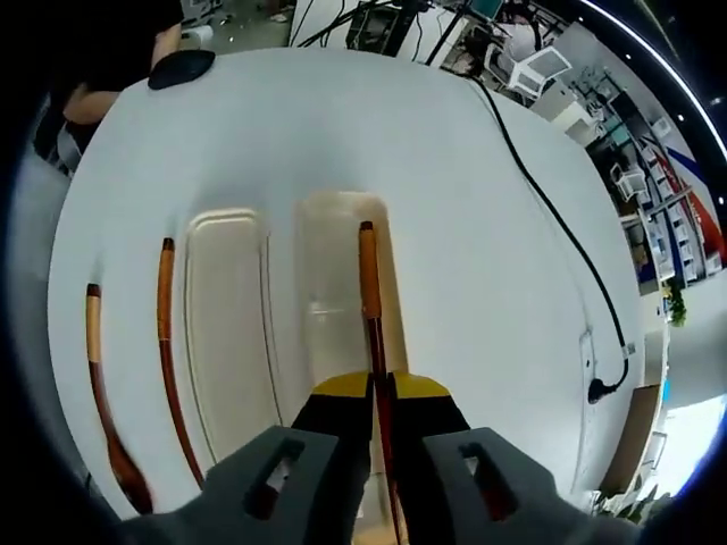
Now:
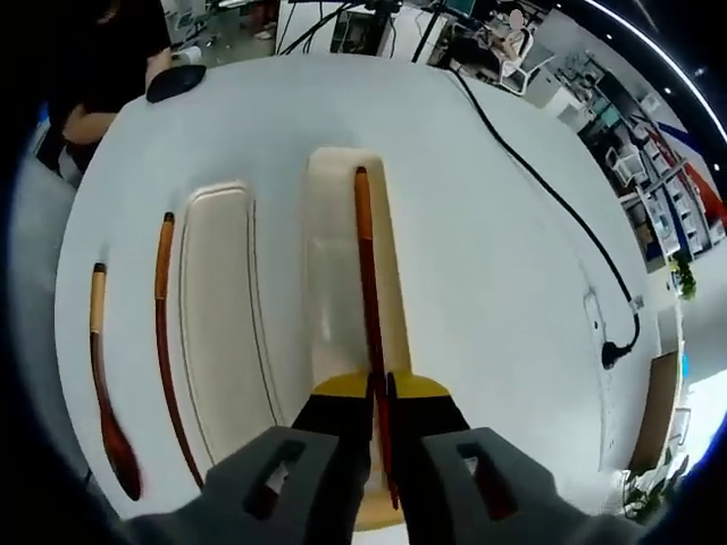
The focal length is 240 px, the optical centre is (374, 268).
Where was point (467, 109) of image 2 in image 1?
[489, 129]
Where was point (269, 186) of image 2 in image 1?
[280, 217]
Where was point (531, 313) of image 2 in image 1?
[528, 357]
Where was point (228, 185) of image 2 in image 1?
[235, 212]
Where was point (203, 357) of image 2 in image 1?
[215, 397]
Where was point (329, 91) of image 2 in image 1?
[348, 99]
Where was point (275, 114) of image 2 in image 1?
[287, 123]
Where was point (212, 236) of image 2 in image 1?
[218, 272]
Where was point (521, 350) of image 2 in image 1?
[515, 391]
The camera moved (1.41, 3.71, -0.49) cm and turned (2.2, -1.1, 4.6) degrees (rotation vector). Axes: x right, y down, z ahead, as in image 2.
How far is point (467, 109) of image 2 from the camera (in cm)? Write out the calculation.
In image 1: (489, 129)
Lens distortion: too large to triangulate
Estimated depth ≈ 27.9 cm
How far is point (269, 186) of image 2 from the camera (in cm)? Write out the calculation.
In image 1: (280, 217)
Lens distortion: too large to triangulate
Estimated depth ≈ 15.8 cm
